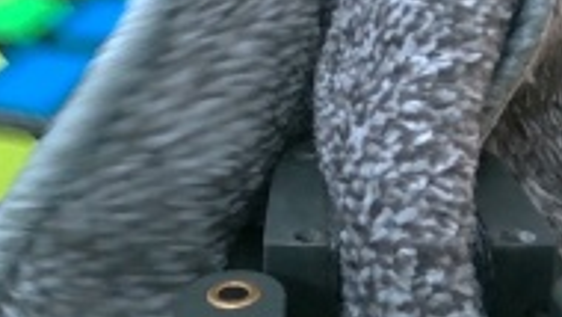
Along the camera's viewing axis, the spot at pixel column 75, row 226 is 79 millimeters out.
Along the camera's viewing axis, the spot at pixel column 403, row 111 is 75 millimeters out.
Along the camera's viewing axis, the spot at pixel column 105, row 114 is 78 millimeters out.
